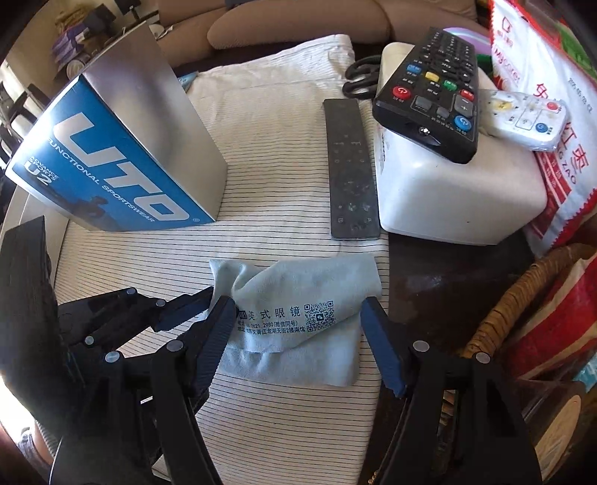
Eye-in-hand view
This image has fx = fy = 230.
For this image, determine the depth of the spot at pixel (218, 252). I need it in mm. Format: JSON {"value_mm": 196}
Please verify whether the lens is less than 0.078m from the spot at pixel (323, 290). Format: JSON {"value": false}
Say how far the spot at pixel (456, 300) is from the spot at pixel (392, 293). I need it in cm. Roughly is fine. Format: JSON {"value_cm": 6}
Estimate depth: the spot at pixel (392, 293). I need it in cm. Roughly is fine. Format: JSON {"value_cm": 16}
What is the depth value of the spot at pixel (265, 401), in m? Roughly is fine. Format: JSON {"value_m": 0.15}
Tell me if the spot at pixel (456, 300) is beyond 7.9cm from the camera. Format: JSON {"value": true}
